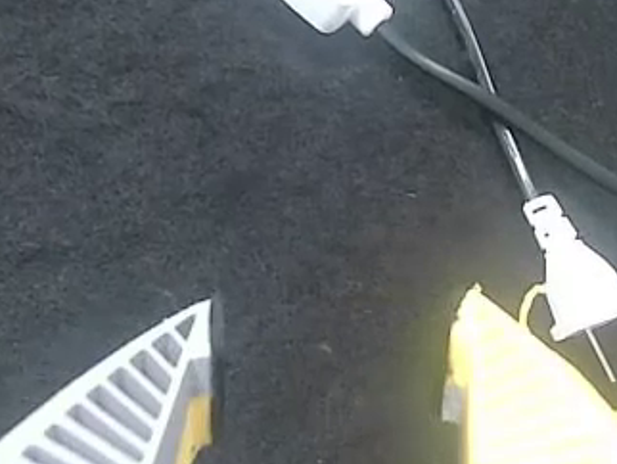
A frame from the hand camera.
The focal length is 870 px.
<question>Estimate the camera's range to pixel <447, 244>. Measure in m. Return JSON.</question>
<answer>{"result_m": 0.241}</answer>
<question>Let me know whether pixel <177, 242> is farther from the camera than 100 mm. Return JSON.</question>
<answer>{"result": true}</answer>
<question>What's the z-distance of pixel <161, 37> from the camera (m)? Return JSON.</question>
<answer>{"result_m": 0.246}</answer>
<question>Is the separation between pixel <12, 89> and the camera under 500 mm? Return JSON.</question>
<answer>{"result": true}</answer>
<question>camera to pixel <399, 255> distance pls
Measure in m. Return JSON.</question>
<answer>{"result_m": 0.236}</answer>
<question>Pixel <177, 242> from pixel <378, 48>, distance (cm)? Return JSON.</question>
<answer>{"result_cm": 9.2}</answer>
